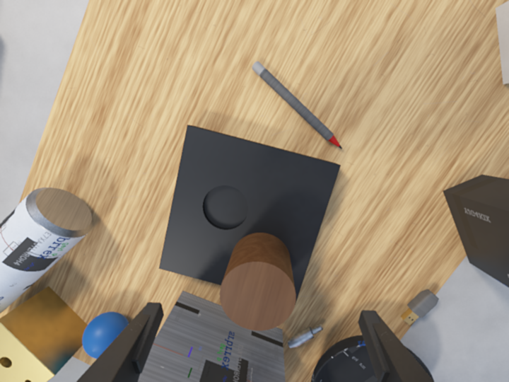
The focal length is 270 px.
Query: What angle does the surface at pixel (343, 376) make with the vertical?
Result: About 90 degrees
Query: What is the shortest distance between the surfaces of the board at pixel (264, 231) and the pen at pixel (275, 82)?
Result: About 0.012 meters
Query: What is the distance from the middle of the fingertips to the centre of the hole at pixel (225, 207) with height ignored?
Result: About 0.043 meters
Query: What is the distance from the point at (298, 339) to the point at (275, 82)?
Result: About 0.235 meters
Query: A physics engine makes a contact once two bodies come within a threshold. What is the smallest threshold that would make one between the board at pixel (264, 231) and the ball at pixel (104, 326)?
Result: About 0.069 meters
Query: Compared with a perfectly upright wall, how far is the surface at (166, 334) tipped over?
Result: About 0 degrees
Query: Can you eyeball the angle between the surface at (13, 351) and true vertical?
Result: About 90 degrees
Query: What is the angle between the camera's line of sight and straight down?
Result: About 12 degrees
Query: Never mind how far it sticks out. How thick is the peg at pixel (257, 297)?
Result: About 0.051 meters
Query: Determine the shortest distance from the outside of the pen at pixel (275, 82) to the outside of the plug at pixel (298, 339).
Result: About 0.167 meters
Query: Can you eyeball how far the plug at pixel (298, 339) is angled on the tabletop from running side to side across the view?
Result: About 35 degrees
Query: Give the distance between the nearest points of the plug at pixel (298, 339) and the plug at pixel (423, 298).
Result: About 0.073 meters
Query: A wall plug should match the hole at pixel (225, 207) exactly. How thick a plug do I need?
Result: About 0.039 meters
